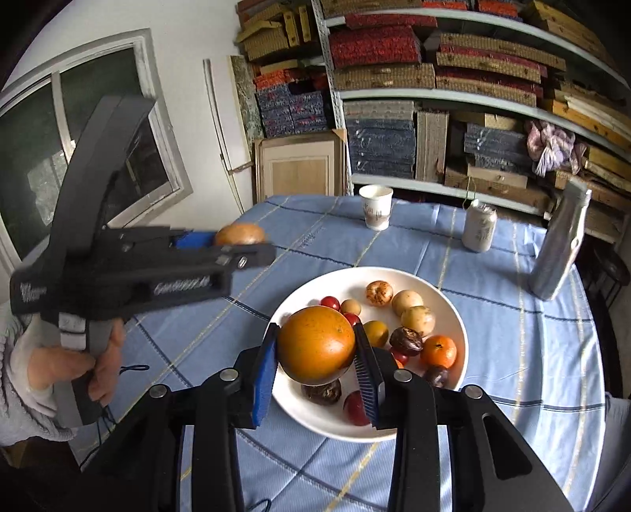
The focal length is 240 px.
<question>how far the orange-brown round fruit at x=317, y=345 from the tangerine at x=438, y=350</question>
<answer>200 mm</answer>
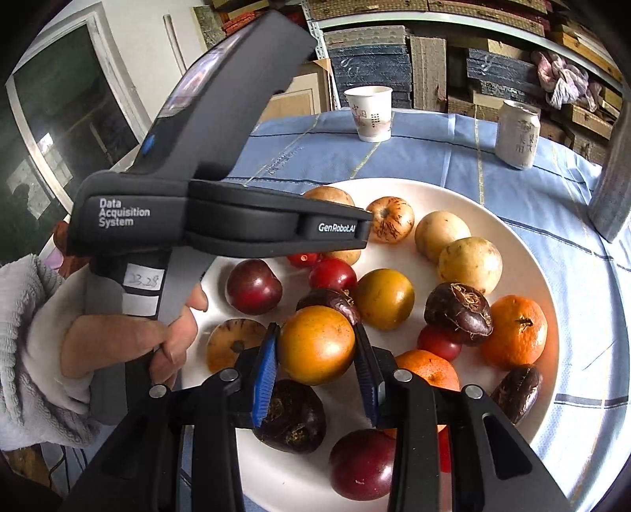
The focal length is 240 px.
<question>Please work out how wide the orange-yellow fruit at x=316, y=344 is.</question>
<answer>33 mm</answer>
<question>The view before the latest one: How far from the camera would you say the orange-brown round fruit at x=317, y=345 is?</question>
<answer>97 mm</answer>
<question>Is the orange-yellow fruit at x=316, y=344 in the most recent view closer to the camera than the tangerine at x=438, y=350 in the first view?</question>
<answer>Yes</answer>
